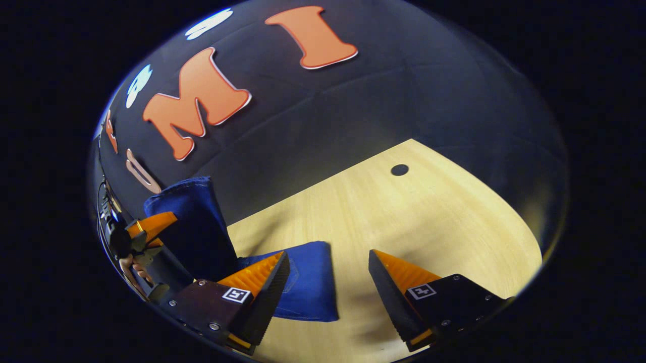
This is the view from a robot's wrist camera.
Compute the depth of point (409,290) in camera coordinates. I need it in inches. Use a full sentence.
Looking through the camera, point (409,290) is about 2.4 in away.

